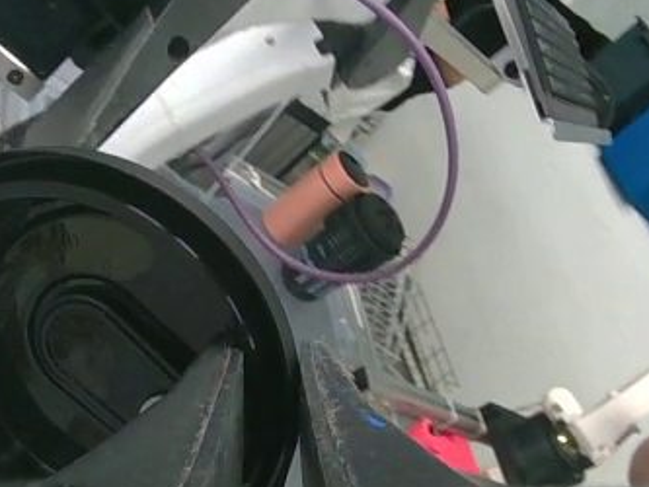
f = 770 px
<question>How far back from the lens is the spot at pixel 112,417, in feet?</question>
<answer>It's 0.5 ft away.</answer>
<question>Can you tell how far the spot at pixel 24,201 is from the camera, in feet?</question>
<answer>It's about 0.4 ft away.</answer>
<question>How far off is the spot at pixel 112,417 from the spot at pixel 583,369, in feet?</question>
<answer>They're about 7.5 ft apart.</answer>
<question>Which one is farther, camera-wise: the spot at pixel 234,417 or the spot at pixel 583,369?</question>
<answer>The spot at pixel 583,369 is more distant.</answer>
